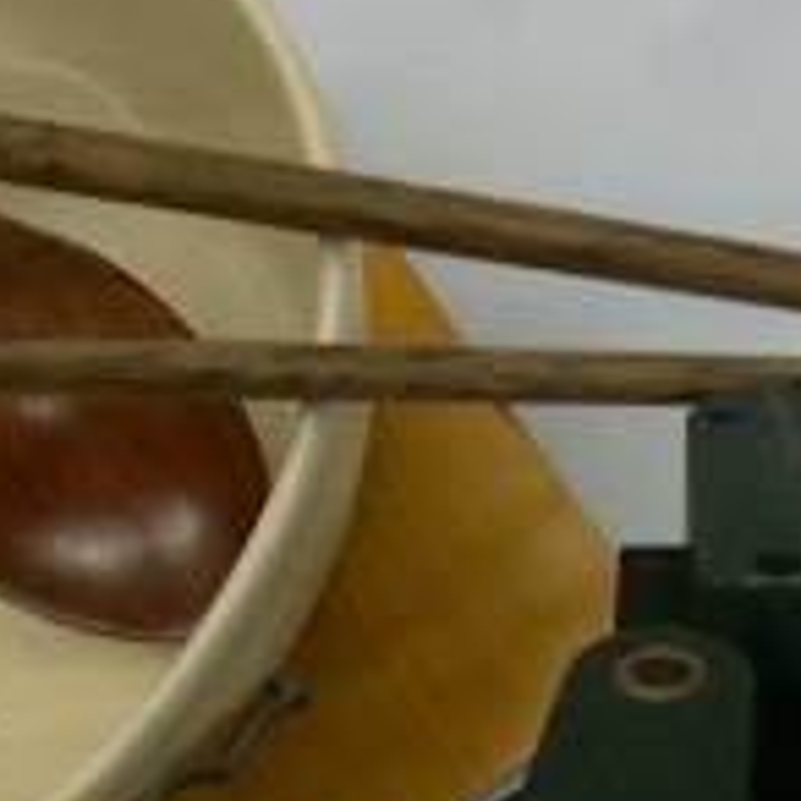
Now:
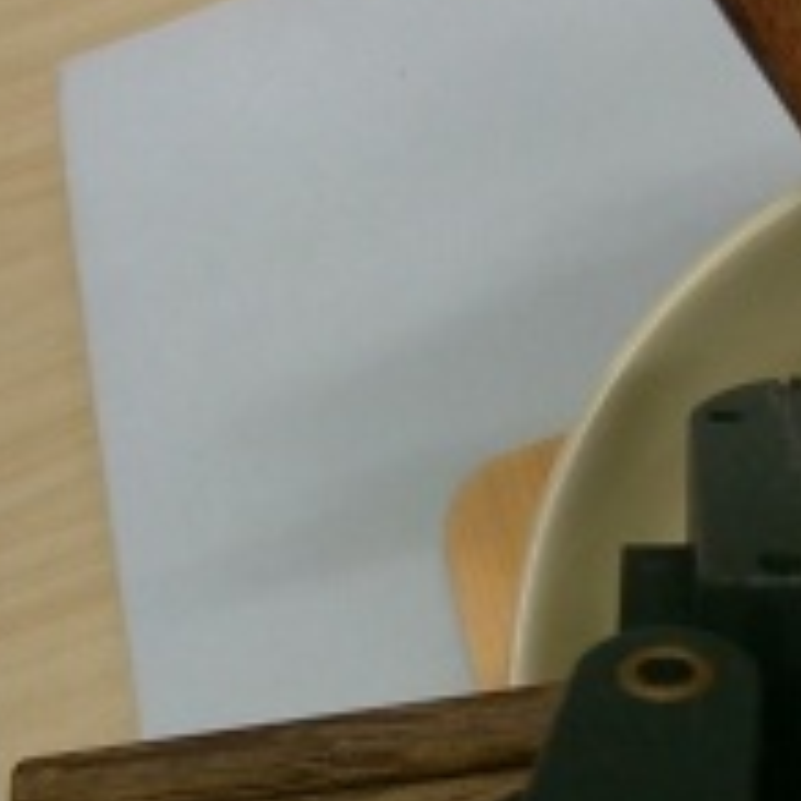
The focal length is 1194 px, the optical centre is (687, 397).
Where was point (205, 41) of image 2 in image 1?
out of view
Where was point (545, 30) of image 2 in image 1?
out of view
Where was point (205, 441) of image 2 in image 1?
out of view
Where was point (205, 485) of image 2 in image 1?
out of view
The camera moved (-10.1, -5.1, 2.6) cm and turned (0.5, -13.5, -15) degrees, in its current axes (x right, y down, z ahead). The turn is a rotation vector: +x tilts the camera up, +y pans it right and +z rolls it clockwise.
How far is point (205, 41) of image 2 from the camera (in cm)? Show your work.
Same point in image 1: out of view, so can't triangulate
Estimated depth ≈ 23.9 cm
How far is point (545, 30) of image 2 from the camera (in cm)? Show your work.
Same point in image 1: out of view, so can't triangulate
Estimated depth ≈ 22.6 cm
